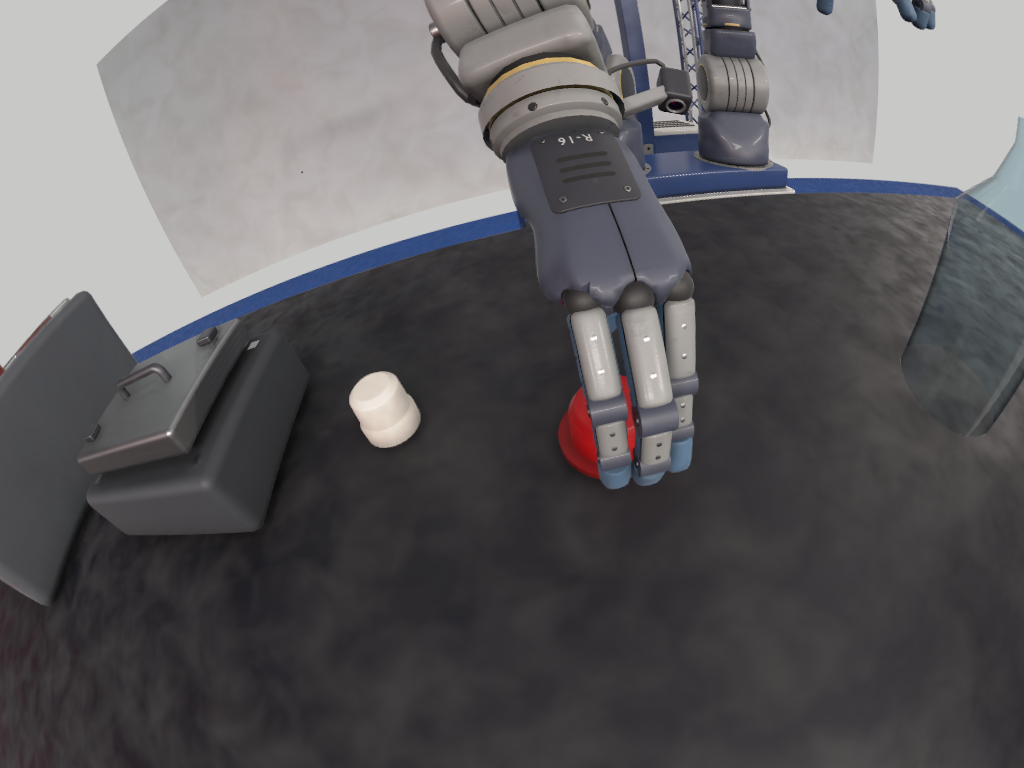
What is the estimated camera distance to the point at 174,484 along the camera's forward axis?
0.20 metres

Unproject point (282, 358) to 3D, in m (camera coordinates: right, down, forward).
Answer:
(-0.196, -0.022, 0.307)

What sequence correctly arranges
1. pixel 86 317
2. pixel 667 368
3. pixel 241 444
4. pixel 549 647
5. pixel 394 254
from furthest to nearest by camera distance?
pixel 394 254 > pixel 86 317 > pixel 241 444 > pixel 549 647 > pixel 667 368

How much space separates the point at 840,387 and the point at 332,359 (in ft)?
1.47

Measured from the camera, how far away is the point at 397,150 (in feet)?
10.68

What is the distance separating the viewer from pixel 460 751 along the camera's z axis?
130mm

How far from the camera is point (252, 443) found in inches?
9.69

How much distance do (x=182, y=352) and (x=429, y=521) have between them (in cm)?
25.9

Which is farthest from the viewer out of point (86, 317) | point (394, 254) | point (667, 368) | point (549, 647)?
point (394, 254)

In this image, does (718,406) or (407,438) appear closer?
(718,406)

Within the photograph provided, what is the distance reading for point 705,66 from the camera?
48.6 cm

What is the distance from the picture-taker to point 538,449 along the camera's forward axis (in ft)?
0.82

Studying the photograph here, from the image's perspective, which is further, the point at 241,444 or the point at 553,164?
the point at 241,444

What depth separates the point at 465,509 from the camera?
230 mm

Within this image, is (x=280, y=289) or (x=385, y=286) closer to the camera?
(x=385, y=286)

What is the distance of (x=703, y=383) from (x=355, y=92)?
397.8cm

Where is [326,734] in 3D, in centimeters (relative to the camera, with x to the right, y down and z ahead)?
(-9.6, 18.2, 13.7)

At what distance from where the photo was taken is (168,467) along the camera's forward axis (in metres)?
0.21

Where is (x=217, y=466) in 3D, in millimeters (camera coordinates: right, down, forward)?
(-188, 53, 206)

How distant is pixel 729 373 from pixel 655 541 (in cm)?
14.0

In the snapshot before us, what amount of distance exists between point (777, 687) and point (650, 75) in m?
4.32

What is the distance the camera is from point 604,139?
0.14 meters

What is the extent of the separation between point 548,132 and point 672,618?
0.733 ft
